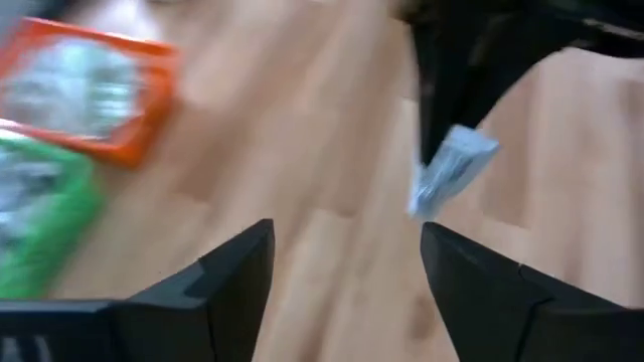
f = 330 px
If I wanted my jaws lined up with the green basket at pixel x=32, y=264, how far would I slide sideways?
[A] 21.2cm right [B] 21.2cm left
[B] 21.2cm left
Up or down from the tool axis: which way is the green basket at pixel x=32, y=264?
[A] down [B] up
[A] down
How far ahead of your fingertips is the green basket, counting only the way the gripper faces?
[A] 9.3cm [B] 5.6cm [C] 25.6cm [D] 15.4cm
[A] 9.3cm
